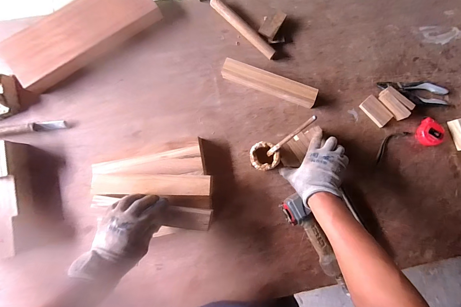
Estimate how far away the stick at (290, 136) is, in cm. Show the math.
Opposite edges: (267, 155), (317, 116)
Real size ≈ 12.4 cm
Apparent size = √((317 − 267)² + (155 − 116)²) = 63 px
Focal length ≈ 240 px
Distance = focal length × real size ÷ apparent size = 240 × 12.4 ÷ 63 = 47.2 cm
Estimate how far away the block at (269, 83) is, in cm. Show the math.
Opposite edges: (222, 66), (315, 99)
Real size ≈ 26.5 cm
Apparent size = √((315 − 222)² + (99 − 66)²) = 99 px
Distance = focal length × real size ÷ apparent size = 240 × 26.5 ÷ 99 = 64.2 cm
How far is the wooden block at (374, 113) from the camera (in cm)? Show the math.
Opposite edges: (365, 99), (387, 123)
Real size ≈ 8.8 cm
Apparent size = √((387 − 365)² + (123 − 99)²) = 33 px
Distance = focal length × real size ÷ apparent size = 240 × 8.8 ÷ 33 = 64.0 cm
